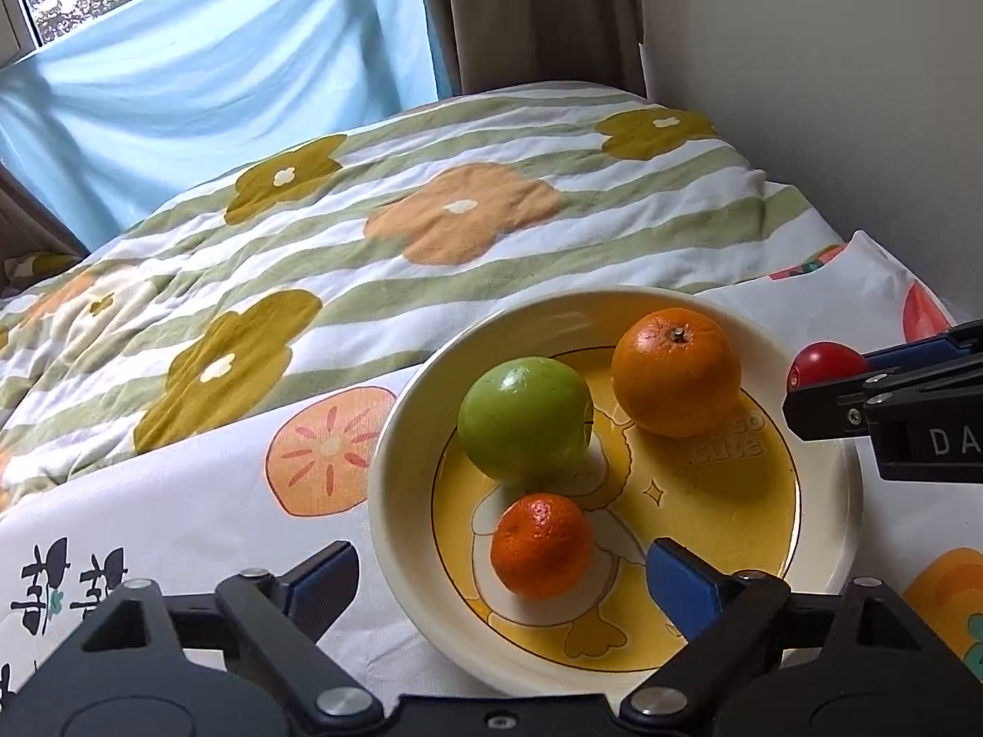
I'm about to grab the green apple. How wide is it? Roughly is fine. Approximately 54 millimetres
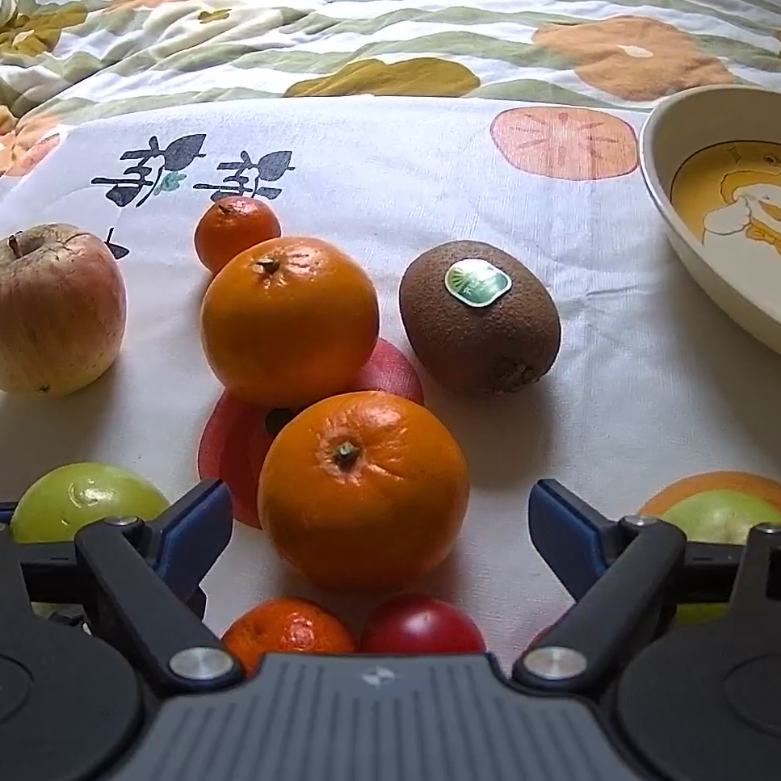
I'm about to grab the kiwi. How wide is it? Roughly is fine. Approximately 48 millimetres
